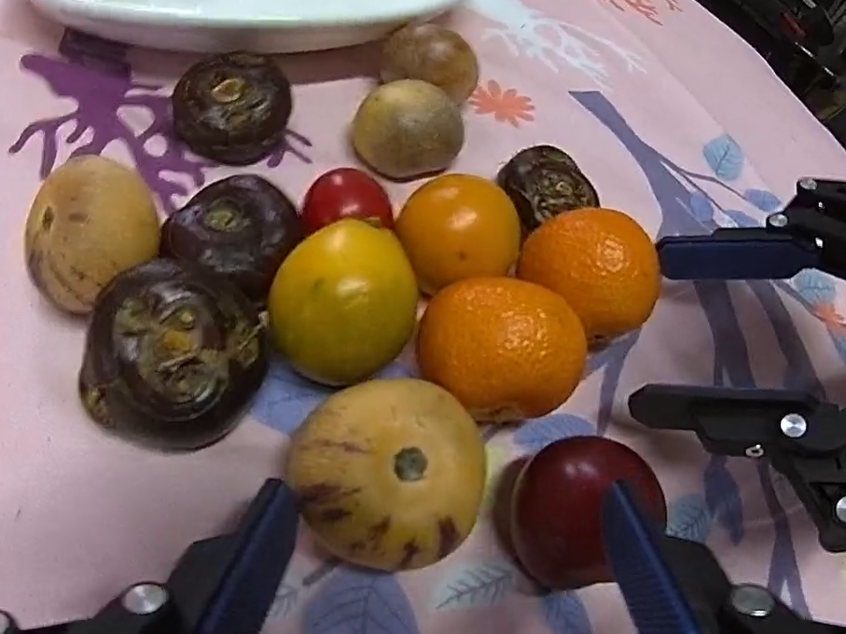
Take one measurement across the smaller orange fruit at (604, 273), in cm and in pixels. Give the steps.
True size ~ 4.2 cm
Endpoints: (548, 221), (649, 315)
Apparent size = sqrt((649 - 548)**2 + (315 - 221)**2) = 138 px
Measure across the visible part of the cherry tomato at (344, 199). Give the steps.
True size ~ 2.5 cm
Endpoints: (303, 202), (388, 197)
Apparent size = sqrt((388 - 303)**2 + (202 - 197)**2) = 85 px
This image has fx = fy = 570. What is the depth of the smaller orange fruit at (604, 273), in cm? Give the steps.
Depth = focal length * true size / apparent size = 570 * 4.2 / 138 = 17.3 cm
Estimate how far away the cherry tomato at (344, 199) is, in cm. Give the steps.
Depth = focal length * true size / apparent size = 570 * 2.5 / 85 = 16.8 cm
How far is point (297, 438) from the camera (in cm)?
12.3
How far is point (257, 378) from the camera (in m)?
0.134
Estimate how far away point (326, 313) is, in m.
0.133
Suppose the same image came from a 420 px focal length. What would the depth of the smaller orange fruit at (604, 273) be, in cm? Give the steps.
Depth = focal length * true size / apparent size = 420 * 4.2 / 138 = 12.8 cm
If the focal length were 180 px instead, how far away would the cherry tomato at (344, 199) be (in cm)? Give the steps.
Depth = focal length * true size / apparent size = 180 * 2.5 / 85 = 5.3 cm
